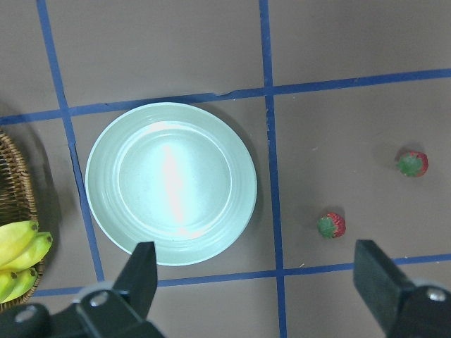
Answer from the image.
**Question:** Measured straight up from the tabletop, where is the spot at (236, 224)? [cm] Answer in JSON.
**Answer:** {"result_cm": 2.0}

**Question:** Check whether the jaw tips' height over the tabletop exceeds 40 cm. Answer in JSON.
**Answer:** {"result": false}

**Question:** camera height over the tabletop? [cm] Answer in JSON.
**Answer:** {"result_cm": 39.0}

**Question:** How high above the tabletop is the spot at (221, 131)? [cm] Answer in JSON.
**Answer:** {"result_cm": 1.7}

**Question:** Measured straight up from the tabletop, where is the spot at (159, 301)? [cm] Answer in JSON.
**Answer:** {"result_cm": 0.0}

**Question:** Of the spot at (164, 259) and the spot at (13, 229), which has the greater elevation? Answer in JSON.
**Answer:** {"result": "spot at (13, 229)"}

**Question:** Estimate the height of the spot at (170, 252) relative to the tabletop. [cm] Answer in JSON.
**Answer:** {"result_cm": 1.8}

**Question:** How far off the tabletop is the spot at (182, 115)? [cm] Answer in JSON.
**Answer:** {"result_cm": 1.6}

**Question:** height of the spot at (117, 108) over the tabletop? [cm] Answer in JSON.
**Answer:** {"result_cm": 0.0}

